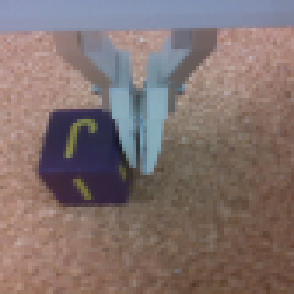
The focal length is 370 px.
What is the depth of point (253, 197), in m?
0.181
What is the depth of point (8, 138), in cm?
22.3
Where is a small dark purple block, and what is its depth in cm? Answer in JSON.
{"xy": [82, 162], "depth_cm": 16.3}
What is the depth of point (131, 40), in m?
0.258
